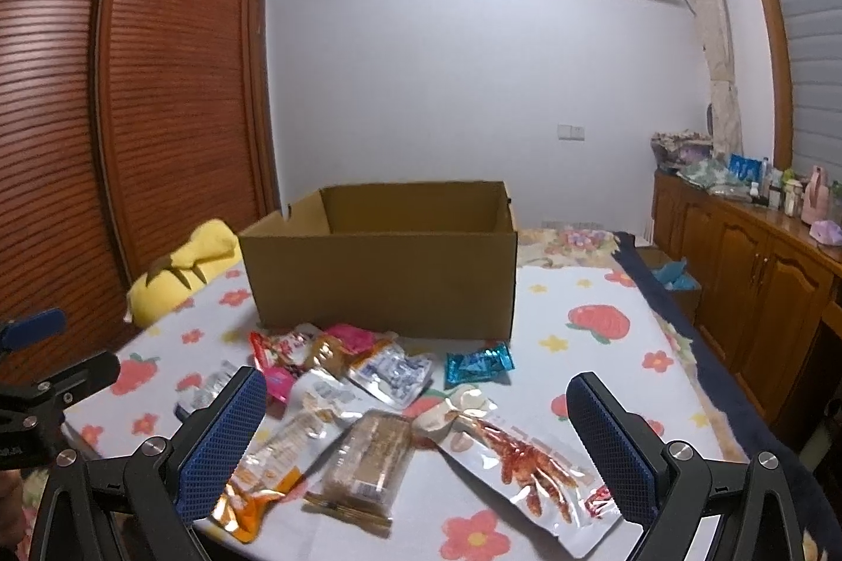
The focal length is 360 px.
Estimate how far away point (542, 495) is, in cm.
18.6
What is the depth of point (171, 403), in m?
0.292
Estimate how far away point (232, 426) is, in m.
0.081
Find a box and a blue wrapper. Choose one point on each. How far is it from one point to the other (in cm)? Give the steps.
Box: at (418, 260), depth ≈ 34.7 cm
Blue wrapper: at (477, 366), depth ≈ 32.0 cm
Gap in the image plane ≈ 11.1 cm
Depth gap = 34.7 − 32.0 = 2.7 cm
Total distance = √(gap in the image plane² + depth gap²) = √(11.1² + 2.7²) = 11.4 cm
